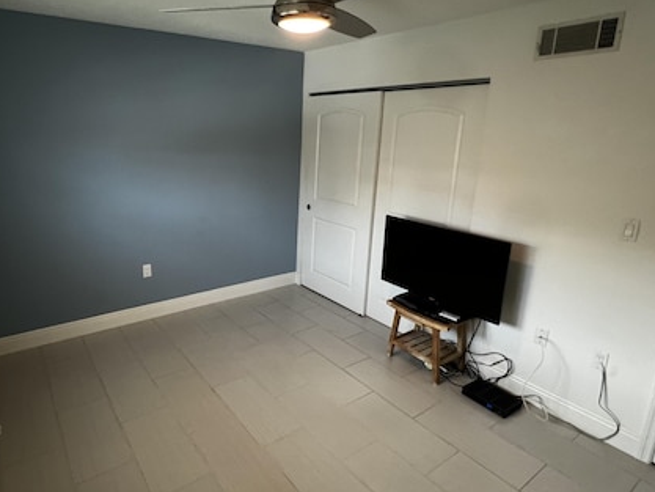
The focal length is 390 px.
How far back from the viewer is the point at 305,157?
392 centimetres

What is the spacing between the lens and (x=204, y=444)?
2077 millimetres

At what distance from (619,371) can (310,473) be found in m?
1.73

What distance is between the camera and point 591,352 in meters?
2.50

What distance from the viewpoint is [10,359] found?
2489mm

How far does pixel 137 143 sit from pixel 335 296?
7.60 feet

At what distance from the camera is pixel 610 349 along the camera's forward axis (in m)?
2.44

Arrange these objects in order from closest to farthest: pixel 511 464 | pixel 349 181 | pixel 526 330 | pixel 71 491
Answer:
pixel 71 491 → pixel 511 464 → pixel 526 330 → pixel 349 181

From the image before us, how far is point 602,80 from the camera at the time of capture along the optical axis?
2.21m

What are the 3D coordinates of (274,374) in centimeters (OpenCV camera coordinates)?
(-40, 88, 271)

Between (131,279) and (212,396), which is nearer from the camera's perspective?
(212,396)

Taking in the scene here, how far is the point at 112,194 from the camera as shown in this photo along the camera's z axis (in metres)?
2.78

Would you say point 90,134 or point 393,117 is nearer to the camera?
point 90,134

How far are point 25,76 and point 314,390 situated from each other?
9.42 feet

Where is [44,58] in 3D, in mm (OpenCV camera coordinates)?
(-1949, -1287, 2260)

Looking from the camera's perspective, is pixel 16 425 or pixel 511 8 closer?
pixel 16 425

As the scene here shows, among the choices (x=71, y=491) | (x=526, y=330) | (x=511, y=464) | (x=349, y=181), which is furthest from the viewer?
(x=349, y=181)

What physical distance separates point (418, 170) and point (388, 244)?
61 centimetres

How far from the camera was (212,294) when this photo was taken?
11.9 ft

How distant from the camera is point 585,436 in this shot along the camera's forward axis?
2573 mm

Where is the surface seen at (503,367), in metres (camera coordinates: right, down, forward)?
(1.10, 0.78, 2.87)

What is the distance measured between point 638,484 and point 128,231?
3.42 metres

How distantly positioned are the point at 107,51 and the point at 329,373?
9.28ft
